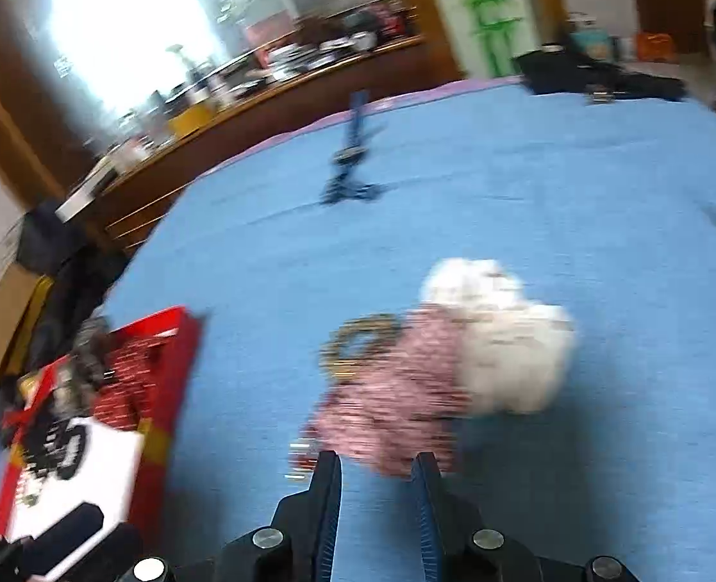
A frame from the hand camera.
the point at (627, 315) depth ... 18.9 centimeters
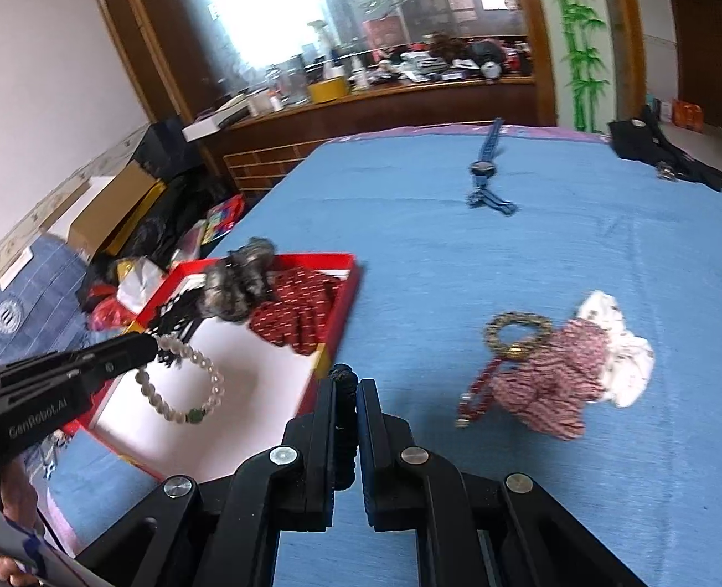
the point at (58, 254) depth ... 88.8 centimeters
